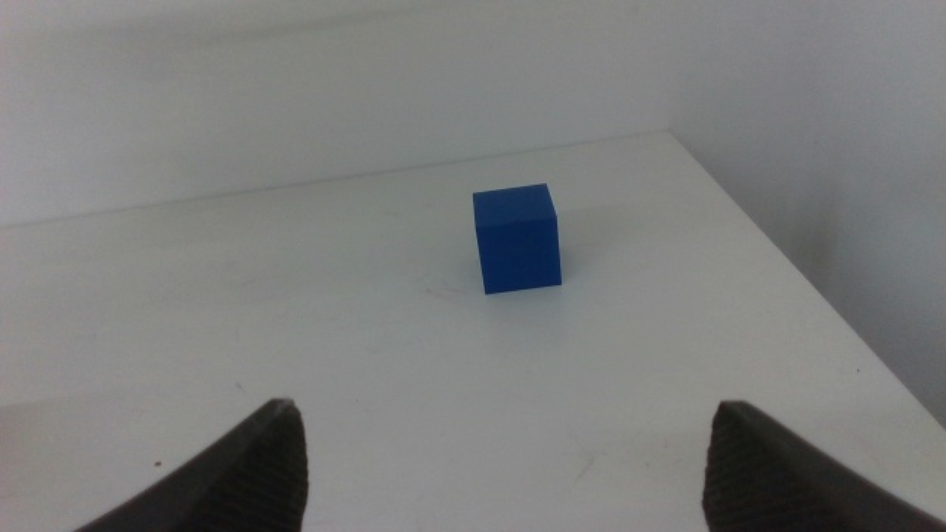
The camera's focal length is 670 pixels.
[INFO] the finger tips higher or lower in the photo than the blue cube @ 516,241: lower
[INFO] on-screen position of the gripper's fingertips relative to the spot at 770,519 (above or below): above
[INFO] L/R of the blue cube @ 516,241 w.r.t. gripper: right
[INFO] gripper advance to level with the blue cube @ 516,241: 0.29m
